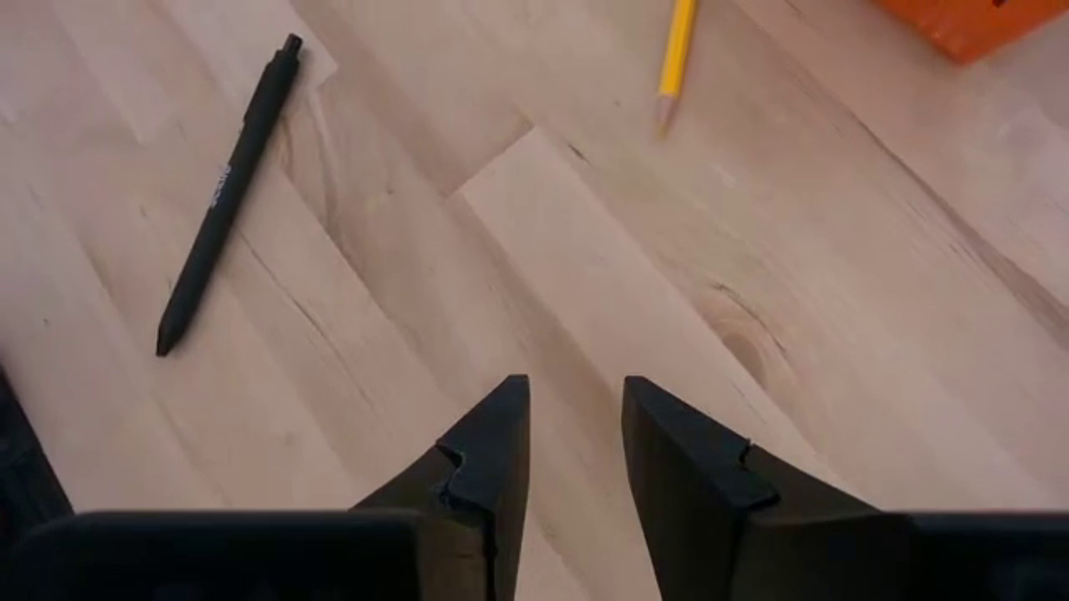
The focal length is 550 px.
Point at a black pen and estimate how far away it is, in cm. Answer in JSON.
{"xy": [226, 184], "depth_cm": 22.3}
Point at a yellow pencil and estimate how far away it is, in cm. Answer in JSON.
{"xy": [675, 60], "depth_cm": 20.7}
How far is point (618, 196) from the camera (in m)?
0.21
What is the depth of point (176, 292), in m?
0.22
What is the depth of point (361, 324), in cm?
21.1
